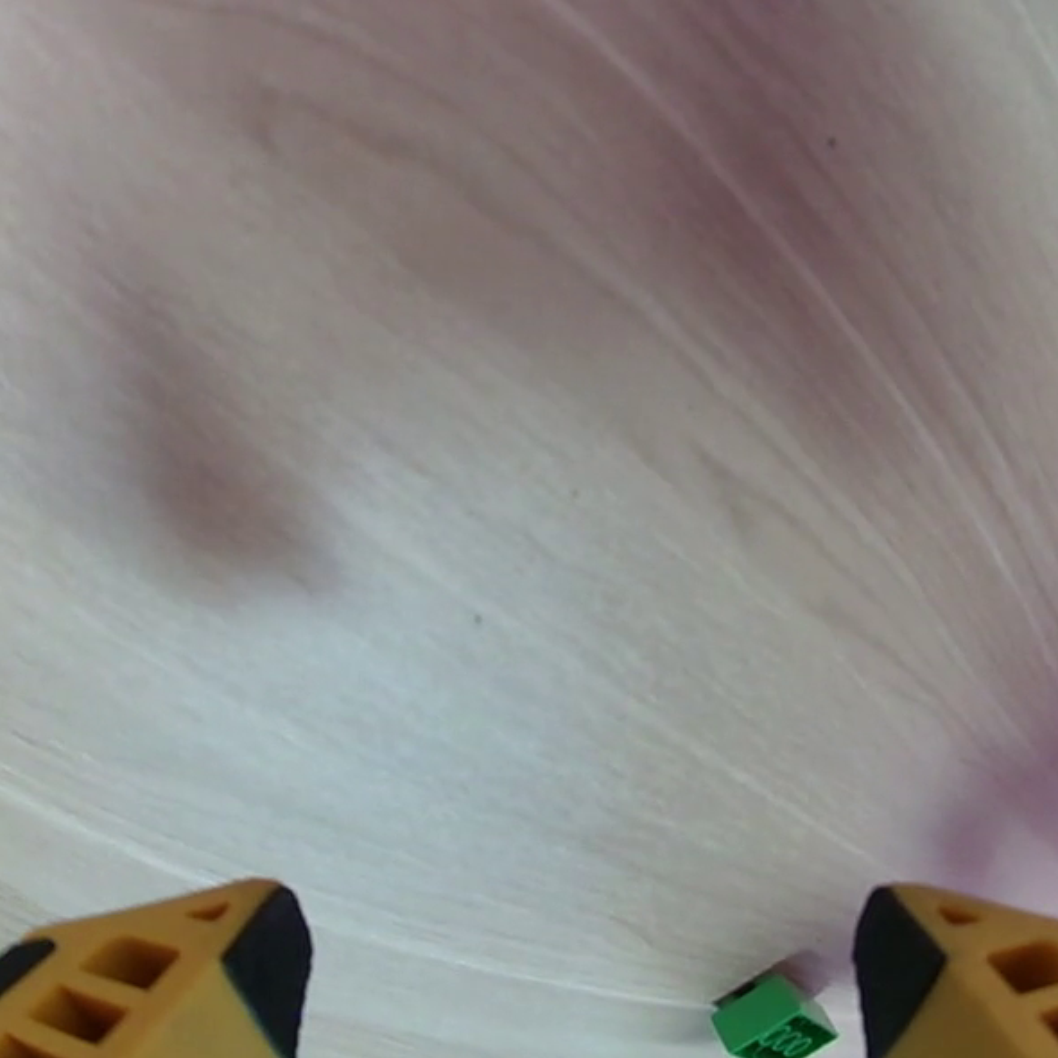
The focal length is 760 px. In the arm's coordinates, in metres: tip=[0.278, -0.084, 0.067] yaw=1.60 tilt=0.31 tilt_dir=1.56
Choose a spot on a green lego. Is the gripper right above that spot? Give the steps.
Green lego: at (771, 1028)
Going straight down, the gripper lands at: (486, 670)
Gap right in the image: about 0.084 m
Gap up in the image: about -0.166 m
Image right, in the arm's axes = (cos(yaw), sin(yaw)) = (cos(1.60), sin(1.60)) = (-0.029, 1.000)
Image up, in the arm's axes = (-sin(yaw), cos(yaw)) = (-1.000, -0.029)
Move = gap right * image right + gap up * image up = 0.084 * (-0.029, 1.000) + (-0.166) * (-1.000, -0.029) = (0.164, 0.089) m
New position = tip + move = (0.278, -0.084) + (0.164, 0.089) = (0.442, 0.005) m
Length of the move = sqrt(0.164^2 + 0.089^2) = 0.187 m
Lined up (within 0.02 m)? 0.187 >= 0.02, so no
